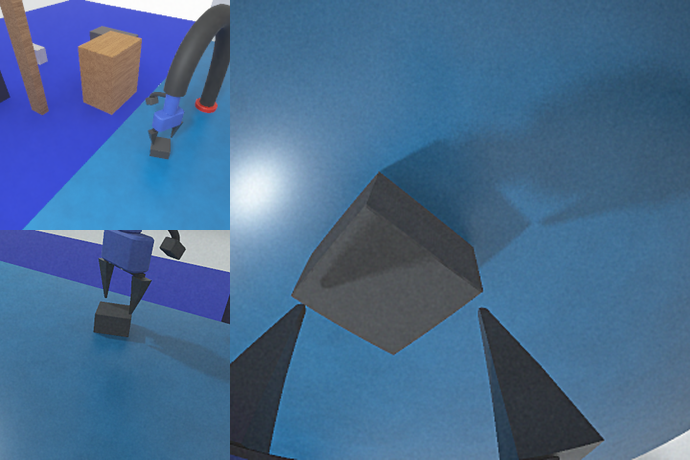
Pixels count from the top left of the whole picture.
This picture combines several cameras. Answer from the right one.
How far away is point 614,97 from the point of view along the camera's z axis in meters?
0.127

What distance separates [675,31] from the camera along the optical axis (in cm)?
10.9

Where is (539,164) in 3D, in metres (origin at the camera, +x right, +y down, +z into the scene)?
(0.039, -0.031, 0.142)

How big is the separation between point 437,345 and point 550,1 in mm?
212

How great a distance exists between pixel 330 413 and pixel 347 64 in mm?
312

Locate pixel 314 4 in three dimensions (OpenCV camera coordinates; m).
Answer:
(-0.057, -0.095, 0.092)

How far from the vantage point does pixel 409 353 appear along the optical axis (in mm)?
205

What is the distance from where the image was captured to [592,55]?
0.380 feet

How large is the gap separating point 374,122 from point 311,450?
46.4 centimetres

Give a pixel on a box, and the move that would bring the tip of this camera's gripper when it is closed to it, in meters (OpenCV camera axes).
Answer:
(388, 270), offset (0.000, -0.017, 0.001)

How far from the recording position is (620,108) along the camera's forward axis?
0.425ft

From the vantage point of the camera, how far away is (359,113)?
120 mm

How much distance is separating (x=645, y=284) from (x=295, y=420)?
38.1 centimetres

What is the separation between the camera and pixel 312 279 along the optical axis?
4.67 inches

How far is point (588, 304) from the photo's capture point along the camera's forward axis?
0.646 ft
